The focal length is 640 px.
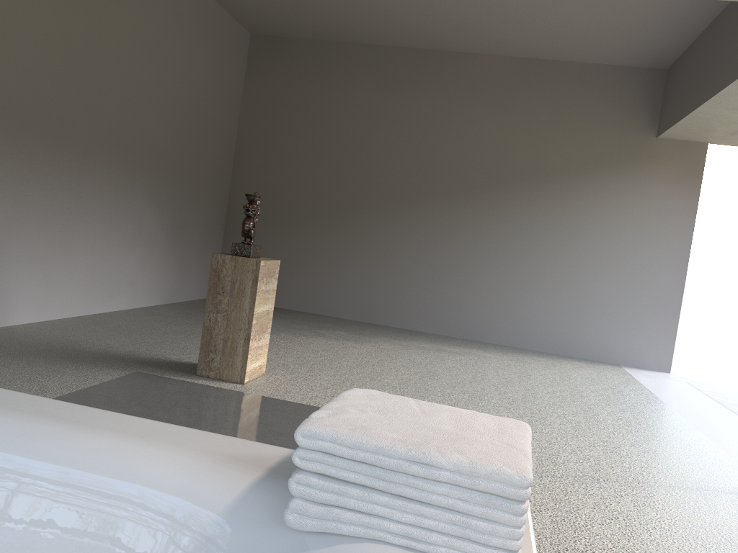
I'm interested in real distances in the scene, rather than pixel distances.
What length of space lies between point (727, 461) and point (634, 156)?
3.83m

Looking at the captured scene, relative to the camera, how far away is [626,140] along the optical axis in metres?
6.45

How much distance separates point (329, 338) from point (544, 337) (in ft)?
7.97

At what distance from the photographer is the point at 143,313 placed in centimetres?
545

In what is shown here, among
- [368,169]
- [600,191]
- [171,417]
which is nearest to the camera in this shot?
[171,417]

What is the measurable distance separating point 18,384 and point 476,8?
4.55 metres

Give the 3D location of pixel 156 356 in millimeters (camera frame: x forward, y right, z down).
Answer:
(3912, -1299, 531)

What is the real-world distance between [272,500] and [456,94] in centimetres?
632

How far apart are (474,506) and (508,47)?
626 centimetres

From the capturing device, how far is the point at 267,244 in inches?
283

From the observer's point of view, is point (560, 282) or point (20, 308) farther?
point (560, 282)

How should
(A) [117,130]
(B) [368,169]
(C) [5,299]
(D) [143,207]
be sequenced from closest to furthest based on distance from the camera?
(C) [5,299] → (A) [117,130] → (D) [143,207] → (B) [368,169]

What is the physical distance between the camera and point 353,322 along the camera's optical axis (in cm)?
685

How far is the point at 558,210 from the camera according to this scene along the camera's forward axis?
6590 mm

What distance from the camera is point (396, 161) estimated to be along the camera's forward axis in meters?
6.90

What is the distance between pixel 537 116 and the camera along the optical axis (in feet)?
21.7

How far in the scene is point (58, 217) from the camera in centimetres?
449

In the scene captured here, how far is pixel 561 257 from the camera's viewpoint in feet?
21.6

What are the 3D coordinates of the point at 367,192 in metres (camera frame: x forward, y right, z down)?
(6.96, -0.02, -0.84)

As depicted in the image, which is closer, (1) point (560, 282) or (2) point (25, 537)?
(2) point (25, 537)

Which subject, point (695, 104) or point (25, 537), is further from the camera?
point (695, 104)

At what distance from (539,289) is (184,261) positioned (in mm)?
3651

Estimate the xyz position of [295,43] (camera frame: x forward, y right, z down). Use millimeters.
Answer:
(7083, -811, -2513)
